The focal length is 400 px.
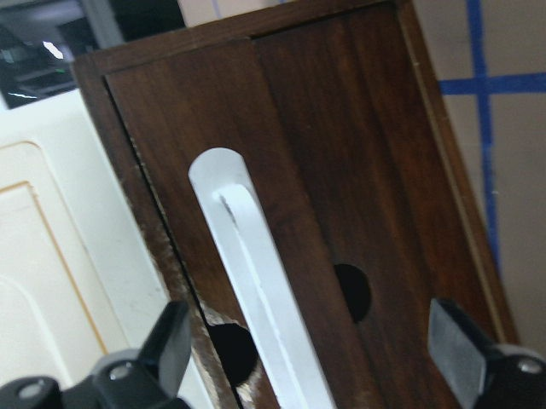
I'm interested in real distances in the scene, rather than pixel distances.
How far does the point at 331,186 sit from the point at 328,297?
0.066m

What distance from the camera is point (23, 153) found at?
7.52 inches

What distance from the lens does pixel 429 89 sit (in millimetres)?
258

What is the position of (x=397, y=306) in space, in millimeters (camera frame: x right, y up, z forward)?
(75, -66, 254)

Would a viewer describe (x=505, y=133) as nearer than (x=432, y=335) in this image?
No

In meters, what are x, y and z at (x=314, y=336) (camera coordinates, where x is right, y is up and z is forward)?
(0.020, -0.078, 0.232)

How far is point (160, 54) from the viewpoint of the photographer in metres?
0.205

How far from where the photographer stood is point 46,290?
0.197 m

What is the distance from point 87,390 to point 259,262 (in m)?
0.116

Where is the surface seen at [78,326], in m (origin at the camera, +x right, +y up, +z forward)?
(-0.102, -0.063, 0.202)

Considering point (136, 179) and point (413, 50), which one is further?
point (413, 50)

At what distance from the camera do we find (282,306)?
210mm

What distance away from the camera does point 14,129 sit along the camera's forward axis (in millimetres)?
190

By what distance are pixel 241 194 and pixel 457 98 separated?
0.153m

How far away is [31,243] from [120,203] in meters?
0.045

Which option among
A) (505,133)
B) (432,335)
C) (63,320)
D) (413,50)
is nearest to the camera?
(432,335)

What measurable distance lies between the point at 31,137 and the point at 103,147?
0.109ft

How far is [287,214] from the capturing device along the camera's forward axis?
22.7 cm

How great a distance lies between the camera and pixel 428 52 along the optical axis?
0.257 meters

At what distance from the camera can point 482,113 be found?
240mm

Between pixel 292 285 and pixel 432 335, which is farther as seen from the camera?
pixel 292 285

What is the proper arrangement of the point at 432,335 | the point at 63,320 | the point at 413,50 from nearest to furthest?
the point at 432,335, the point at 63,320, the point at 413,50

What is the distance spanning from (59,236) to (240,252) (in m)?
0.090
